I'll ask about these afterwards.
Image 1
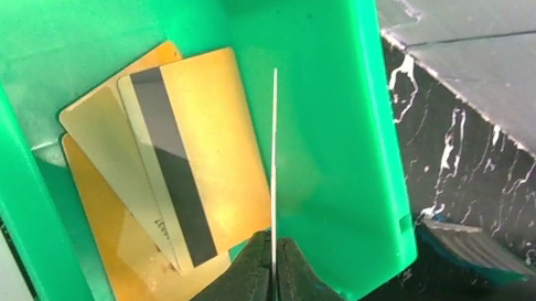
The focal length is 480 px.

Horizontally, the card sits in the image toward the left.
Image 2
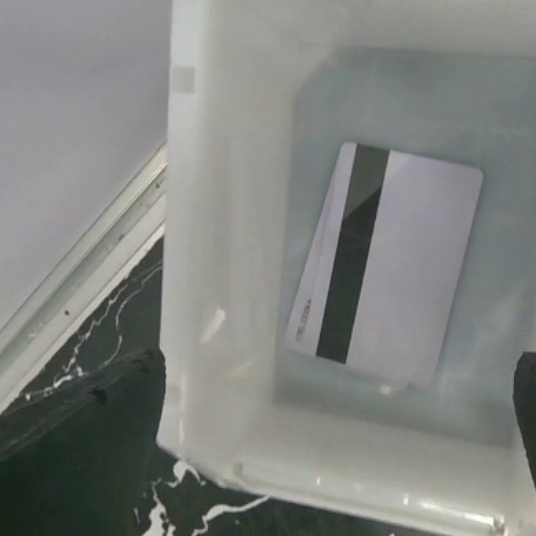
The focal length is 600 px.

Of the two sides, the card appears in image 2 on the right.
